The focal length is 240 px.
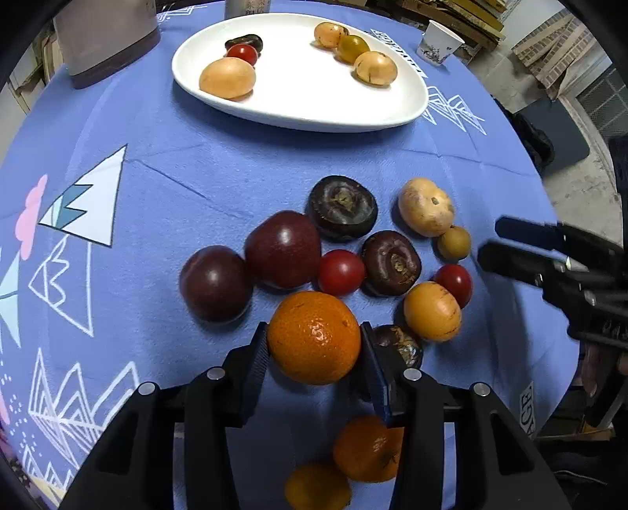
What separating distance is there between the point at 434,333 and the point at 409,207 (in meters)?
0.085

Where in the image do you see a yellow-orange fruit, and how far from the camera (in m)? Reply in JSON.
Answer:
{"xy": [431, 310], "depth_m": 0.125}

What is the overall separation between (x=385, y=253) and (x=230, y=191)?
0.106 m

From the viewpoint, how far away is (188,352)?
118mm

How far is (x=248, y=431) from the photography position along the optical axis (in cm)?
11.4

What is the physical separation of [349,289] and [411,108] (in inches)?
7.01

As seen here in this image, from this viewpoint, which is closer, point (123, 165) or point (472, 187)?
point (123, 165)

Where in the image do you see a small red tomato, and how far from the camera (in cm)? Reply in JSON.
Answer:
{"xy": [340, 272], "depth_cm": 12.8}

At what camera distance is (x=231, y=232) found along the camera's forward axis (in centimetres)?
14.0

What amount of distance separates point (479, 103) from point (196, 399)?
0.522 metres

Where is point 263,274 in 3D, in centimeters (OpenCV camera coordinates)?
(-2.5, 0.3, 11.4)

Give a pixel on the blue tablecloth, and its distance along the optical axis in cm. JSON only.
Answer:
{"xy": [196, 165], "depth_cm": 14.4}

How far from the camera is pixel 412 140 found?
198 mm

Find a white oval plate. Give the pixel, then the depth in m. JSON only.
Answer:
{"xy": [306, 102], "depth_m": 0.171}

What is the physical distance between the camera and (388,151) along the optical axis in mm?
185

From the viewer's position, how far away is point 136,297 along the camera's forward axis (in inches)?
4.60

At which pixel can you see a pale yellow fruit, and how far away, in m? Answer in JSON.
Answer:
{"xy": [425, 206], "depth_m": 0.148}

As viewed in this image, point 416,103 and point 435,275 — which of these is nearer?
point 435,275

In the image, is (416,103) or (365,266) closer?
(365,266)

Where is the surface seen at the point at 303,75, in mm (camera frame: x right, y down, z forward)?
(-12, -188, 182)

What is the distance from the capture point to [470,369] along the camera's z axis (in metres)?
0.156

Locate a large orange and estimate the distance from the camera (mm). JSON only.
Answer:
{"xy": [314, 337], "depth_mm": 97}

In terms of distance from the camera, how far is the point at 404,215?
0.523 feet
